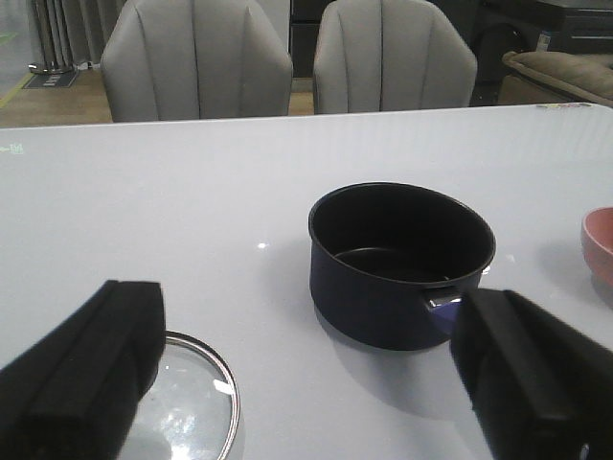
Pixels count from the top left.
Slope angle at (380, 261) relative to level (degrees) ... 3
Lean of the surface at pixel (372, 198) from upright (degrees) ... 3
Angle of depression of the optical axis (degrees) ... 34
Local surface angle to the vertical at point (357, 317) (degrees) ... 6
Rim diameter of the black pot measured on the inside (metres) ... 0.155
